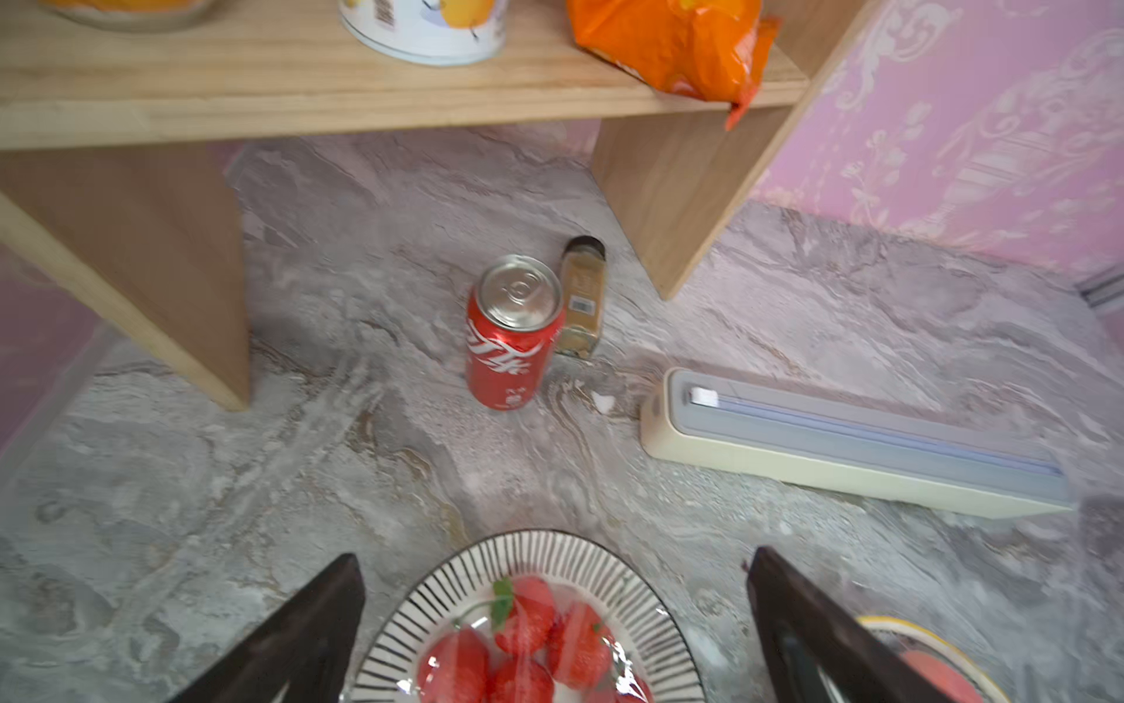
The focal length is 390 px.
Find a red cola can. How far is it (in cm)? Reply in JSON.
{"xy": [513, 331], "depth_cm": 23.5}
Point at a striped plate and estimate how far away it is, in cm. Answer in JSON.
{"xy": [547, 548], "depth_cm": 25.2}
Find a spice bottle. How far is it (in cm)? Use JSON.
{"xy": [582, 297], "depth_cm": 34.3}
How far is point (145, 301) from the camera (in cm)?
19.8
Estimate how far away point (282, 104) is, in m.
0.145
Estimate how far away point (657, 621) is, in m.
0.243
